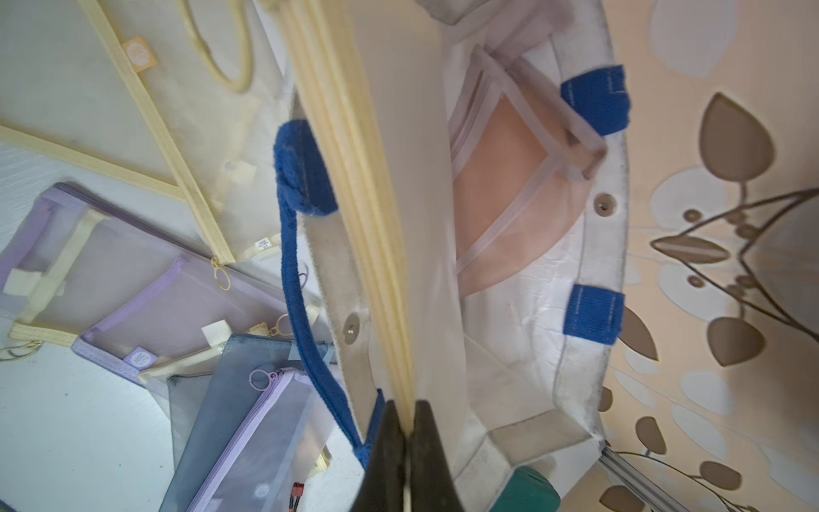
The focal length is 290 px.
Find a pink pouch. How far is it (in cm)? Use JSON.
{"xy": [527, 150], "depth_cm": 19.6}
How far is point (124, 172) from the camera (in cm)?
26.8
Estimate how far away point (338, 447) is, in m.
0.40
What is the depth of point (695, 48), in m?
0.27
